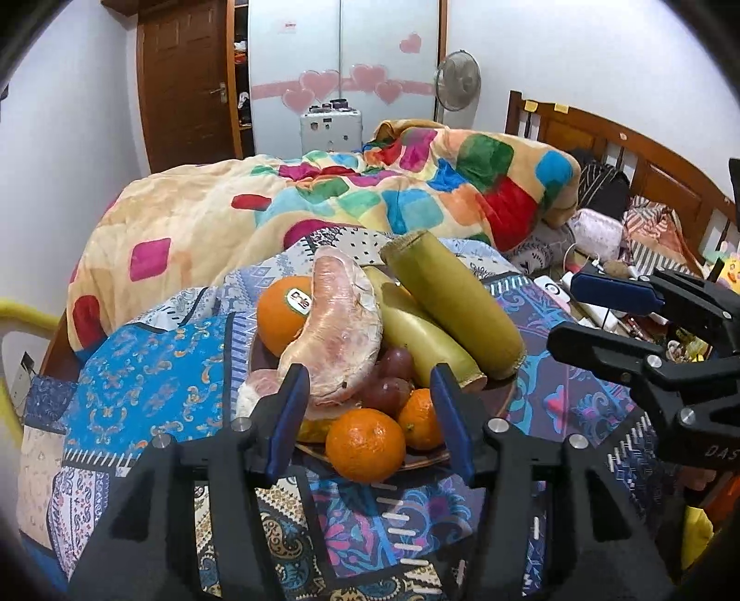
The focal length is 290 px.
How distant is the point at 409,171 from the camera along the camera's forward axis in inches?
30.85

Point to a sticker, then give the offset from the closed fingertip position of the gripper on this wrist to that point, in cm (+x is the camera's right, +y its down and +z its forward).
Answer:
[298, 301], offset (-4.4, -3.3, 3.9)

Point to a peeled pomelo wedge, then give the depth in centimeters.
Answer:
(338, 328), 15.1 centimeters

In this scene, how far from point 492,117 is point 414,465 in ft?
6.317

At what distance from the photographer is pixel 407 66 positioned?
153.5cm

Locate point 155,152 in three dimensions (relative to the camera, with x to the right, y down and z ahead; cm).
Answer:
(-186.7, -126.1, 169.0)

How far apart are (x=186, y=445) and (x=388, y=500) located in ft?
0.376

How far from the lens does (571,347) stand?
0.093 meters

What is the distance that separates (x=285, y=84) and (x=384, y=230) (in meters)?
1.682

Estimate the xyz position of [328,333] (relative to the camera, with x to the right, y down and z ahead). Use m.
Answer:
(-0.022, 0.018, 0.148)

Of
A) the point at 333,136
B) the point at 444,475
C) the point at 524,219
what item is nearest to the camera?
the point at 444,475

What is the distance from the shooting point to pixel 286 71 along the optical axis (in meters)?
1.352

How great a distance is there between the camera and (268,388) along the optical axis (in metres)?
0.152

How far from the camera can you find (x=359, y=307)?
16.2cm

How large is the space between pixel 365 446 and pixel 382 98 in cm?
213.8

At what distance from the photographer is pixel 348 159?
92.5 cm

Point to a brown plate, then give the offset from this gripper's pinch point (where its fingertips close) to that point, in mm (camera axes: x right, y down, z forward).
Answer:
[501,391], offset (84, 25, 31)

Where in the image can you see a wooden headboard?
(614, 153)

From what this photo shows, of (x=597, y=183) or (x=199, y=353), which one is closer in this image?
(x=199, y=353)

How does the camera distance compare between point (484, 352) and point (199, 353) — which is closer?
point (484, 352)

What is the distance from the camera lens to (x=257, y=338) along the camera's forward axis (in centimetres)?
20.0

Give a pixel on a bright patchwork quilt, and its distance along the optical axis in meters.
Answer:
[370,204], 0.509 meters
